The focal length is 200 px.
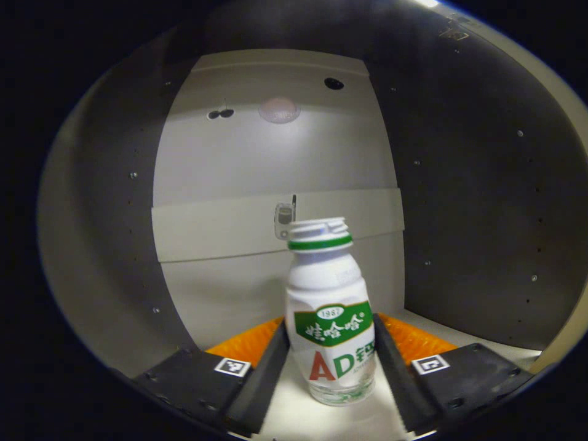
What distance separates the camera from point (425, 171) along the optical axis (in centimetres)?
21.9

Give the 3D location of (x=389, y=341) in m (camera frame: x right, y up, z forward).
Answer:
(0.054, -0.085, 0.088)

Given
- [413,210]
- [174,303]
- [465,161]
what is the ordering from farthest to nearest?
[413,210], [174,303], [465,161]

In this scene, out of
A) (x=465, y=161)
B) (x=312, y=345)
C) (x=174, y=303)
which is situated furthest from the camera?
(x=174, y=303)

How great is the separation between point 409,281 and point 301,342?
0.830ft

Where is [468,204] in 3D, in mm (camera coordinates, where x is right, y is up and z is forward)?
(194, 22, 157)

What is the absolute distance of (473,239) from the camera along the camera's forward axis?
0.153m

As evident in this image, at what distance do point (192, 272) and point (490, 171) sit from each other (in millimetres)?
371

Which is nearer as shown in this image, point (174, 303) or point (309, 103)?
point (174, 303)

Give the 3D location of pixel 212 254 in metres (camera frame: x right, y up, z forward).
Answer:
(-0.103, -0.047, 0.228)

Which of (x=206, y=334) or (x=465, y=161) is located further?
(x=206, y=334)

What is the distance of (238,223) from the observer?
23.5 cm

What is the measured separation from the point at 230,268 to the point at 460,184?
303mm

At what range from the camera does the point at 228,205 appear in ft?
0.766

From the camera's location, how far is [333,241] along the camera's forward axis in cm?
10.5

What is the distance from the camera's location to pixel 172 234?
0.718 ft

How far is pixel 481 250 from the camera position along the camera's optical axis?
0.460 feet

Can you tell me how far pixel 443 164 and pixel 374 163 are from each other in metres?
0.110

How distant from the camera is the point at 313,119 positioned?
0.848ft

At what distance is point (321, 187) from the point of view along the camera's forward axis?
0.257 m

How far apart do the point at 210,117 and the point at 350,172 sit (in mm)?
229
